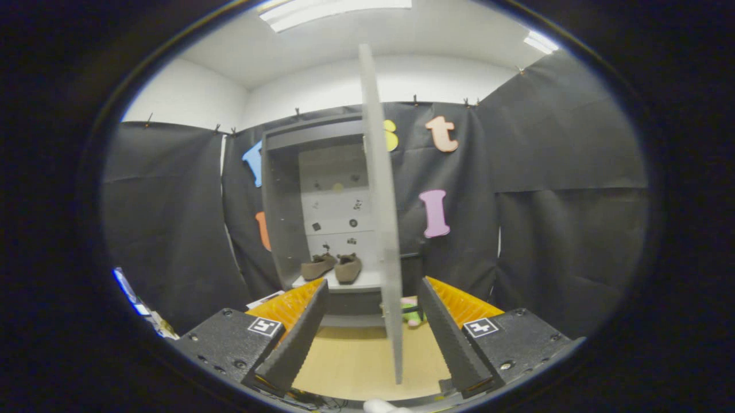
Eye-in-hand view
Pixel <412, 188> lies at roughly one thousand forty-one millimetres from the camera.
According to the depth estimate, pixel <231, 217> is one thousand forty-five millimetres from the camera.
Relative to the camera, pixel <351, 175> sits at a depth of eight hundred eight millimetres.
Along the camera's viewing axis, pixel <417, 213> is one thousand forty-three millimetres out.
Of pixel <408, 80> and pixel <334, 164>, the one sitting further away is pixel <408, 80>.
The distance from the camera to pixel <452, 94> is one thousand thirty-three millimetres.
